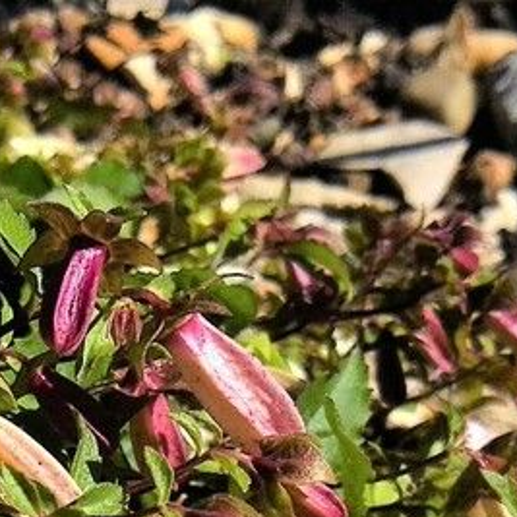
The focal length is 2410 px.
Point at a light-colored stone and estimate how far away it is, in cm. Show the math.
Pixel: (401, 157)
Opposite edges: (324, 144), (459, 165)
Size in the image = sqrt((459 - 324)^2 + (165 - 144)^2) = 137 px
Actual size: about 4.9 cm
Distance from the camera = focal length * actual size / size in the image = 2410 * 4.9 / 137 = 86.2 cm
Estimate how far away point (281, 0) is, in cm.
94.4
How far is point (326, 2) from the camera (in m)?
0.949
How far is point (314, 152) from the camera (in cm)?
84.8
